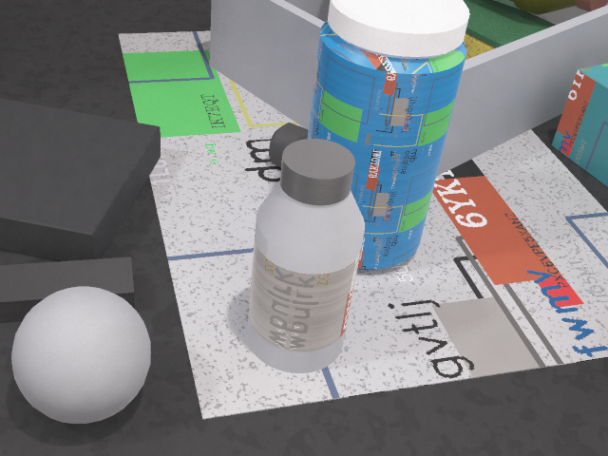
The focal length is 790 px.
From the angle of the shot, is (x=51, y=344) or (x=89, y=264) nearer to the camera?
(x=51, y=344)

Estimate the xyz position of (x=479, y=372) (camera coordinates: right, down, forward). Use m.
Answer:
(0.084, 0.070, 0.384)

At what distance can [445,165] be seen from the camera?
1.692ft

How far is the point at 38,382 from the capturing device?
30.6 centimetres

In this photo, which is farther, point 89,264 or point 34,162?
point 34,162

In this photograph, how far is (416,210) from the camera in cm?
41.4

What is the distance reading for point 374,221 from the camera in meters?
0.407

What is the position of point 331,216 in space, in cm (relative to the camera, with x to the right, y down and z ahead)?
(1.1, -0.5, 32.6)

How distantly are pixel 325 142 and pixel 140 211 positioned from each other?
16.2cm

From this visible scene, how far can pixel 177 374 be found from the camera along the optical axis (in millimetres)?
365

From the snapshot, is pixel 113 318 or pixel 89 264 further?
pixel 89 264

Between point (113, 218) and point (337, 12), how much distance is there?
0.165 m

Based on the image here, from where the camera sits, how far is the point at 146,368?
328mm

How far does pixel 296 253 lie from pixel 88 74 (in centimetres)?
31.8

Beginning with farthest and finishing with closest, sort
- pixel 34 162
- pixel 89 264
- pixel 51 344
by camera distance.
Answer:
pixel 34 162 → pixel 89 264 → pixel 51 344

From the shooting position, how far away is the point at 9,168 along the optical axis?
1.432 ft

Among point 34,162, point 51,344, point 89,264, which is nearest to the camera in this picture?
point 51,344

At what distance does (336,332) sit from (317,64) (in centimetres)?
13.0

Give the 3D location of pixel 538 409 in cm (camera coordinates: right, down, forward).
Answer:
(10.8, 8.4, 37.1)

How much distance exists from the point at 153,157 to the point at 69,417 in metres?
0.208

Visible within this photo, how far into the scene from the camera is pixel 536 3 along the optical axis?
624mm

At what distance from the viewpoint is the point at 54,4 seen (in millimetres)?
667

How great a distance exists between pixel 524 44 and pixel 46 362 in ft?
1.169
